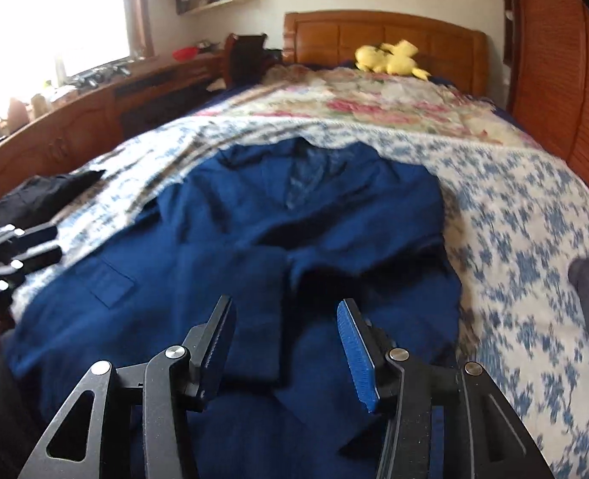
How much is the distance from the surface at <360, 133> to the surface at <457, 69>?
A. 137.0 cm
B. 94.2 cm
A

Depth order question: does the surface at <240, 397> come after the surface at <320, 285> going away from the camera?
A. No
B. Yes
A

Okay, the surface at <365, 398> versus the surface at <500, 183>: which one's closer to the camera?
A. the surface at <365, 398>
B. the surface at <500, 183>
A

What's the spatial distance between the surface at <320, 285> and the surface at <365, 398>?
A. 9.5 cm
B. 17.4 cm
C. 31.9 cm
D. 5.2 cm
B

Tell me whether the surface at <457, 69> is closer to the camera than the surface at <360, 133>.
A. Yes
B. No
B

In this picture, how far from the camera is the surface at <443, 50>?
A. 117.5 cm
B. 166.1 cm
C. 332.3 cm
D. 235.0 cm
A

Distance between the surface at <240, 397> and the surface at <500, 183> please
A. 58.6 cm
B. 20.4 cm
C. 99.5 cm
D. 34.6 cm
A

